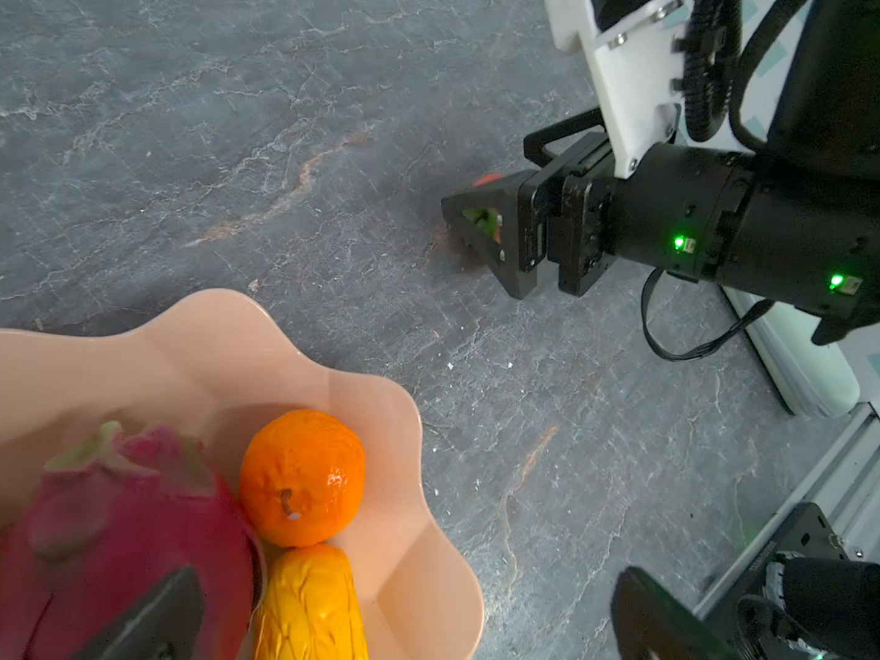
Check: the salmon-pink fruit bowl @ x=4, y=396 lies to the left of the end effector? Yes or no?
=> yes
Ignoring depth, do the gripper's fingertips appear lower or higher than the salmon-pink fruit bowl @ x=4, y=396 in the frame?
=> lower
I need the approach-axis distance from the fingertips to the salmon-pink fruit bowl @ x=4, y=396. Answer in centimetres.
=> ~7.9 centimetres
